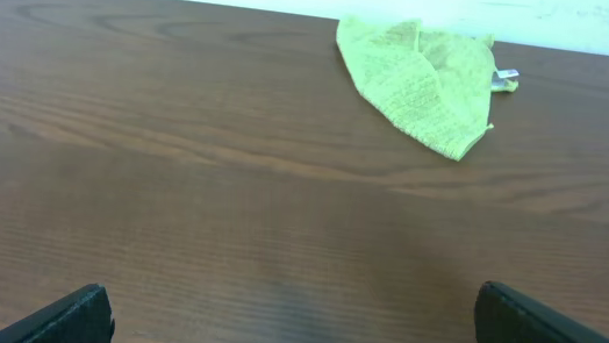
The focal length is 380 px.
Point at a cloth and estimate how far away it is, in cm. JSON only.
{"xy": [421, 70], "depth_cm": 40.2}
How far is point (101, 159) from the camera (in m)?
0.322
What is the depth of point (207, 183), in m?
0.313
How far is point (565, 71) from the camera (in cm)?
50.3
